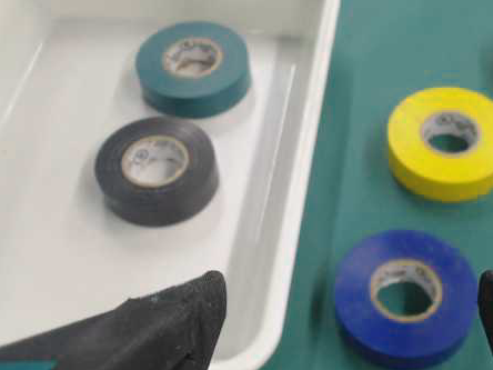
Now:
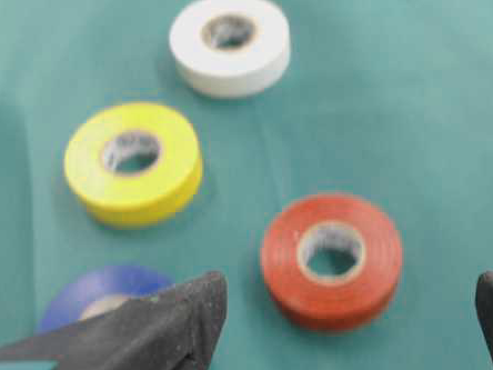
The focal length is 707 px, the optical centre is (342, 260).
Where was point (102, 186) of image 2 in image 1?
[416, 155]
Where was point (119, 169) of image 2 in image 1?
[433, 144]
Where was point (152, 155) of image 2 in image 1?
[464, 139]
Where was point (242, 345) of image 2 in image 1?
out of view
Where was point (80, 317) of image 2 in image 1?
[377, 270]
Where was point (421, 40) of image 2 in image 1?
out of view
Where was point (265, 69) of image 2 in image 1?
out of view
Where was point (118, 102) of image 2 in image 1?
[439, 82]
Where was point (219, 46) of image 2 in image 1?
out of view
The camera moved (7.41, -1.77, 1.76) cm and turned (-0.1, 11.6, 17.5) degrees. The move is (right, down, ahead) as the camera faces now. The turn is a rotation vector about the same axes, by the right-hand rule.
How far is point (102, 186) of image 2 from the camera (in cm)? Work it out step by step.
Same point in image 1: (416, 155)
Lens distortion: small
Corrected for the turn = (416, 155) rotated by (0.1, -11.6, -17.5) degrees = (239, 158)
Shift in x = 239 - 102 = 137 px
Pixels from centre = 239 - 342 = -103 px
Depth = (focal length · move right - pixels from centre · move ahead) / shift = (707 · 7.41 - (-103) · 1.76) / 137 = (5238.87 - (-181.28)) / 137 = 5420.15 / 137 = 39.6 cm
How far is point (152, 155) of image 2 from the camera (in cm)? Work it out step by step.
Same point in image 1: (464, 139)
Lens distortion: small
Corrected for the turn = (464, 139) rotated by (0.1, -11.6, -17.5) degrees = (280, 130)
Shift in x = 280 - 152 = 128 px
Pixels from centre = 280 - 342 = -62 px
Depth = (focal length · move right - pixels from centre · move ahead) / shift = (707 · 7.41 - (-62) · 1.76) / 128 = (5238.87 - (-109.12)) / 128 = 5347.99 / 128 = 41.8 cm
